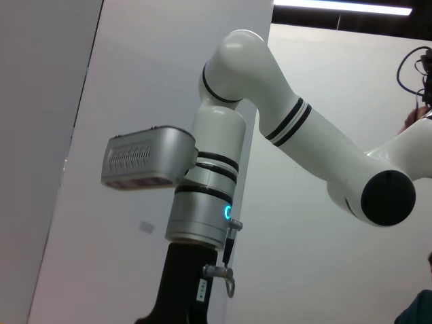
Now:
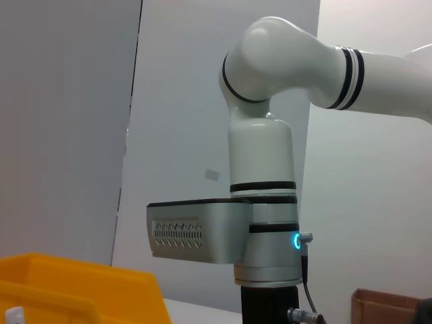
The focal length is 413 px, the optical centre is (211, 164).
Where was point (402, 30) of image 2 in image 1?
[335, 98]
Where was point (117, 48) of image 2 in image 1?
[61, 92]
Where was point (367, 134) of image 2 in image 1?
[299, 189]
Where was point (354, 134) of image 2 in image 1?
[288, 188]
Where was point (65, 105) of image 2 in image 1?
out of view
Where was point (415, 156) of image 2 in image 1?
[341, 214]
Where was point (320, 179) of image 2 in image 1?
[254, 230]
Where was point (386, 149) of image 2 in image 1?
[316, 206]
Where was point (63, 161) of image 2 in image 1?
out of view
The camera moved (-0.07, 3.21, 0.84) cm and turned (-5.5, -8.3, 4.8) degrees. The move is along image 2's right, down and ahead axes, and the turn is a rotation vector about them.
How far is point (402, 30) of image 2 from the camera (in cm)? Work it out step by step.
Match in image 1: (335, 98)
Lens distortion: small
Without the rotation = (335, 98) rotated by (5.5, 8.3, -4.8) degrees = (399, 38)
Disparity in y = 38 - 30 = 8 px, too small to triangulate
Depth by eye ≈ 203.6 cm
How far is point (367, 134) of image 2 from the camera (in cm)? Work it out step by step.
Match in image 1: (299, 189)
Lens distortion: small
Without the rotation = (299, 189) rotated by (5.5, 8.3, -4.8) degrees = (364, 139)
Disparity in y = 139 - 134 = 5 px, too small to triangulate
Depth by eye ≈ 233.1 cm
